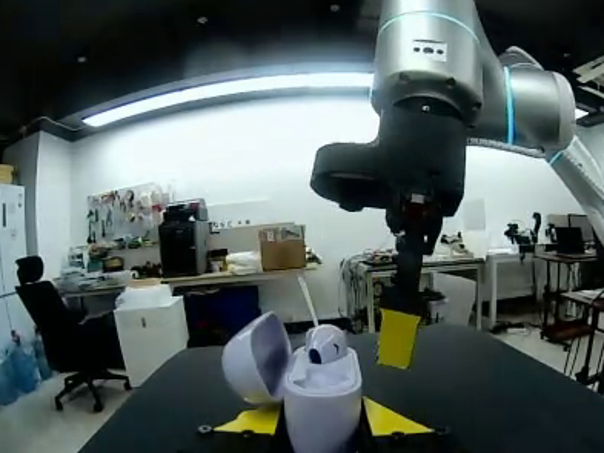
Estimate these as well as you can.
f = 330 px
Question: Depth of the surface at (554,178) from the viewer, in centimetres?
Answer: Approximately 302.6cm.

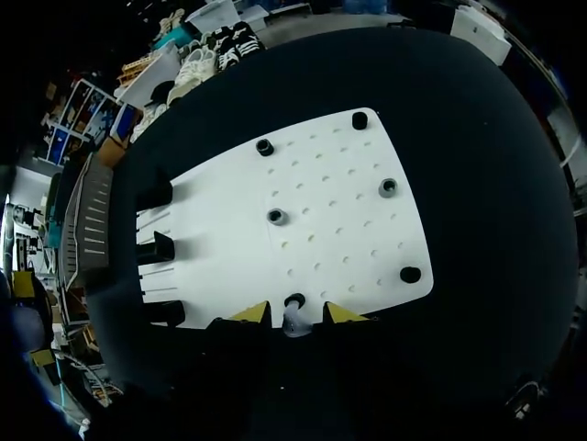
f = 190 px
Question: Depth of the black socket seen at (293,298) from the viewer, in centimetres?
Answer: Approximately 12.4cm.

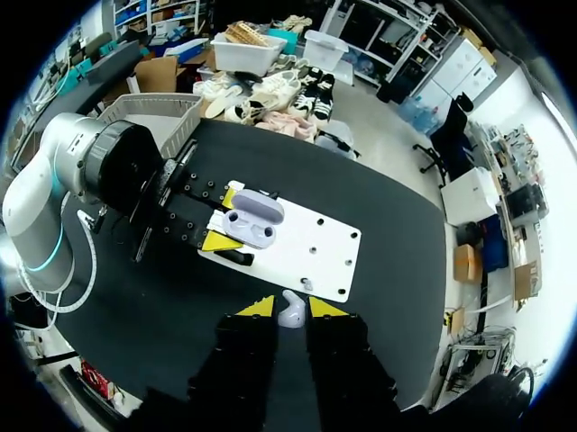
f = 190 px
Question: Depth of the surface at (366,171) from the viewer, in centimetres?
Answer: Approximately 47.9cm.

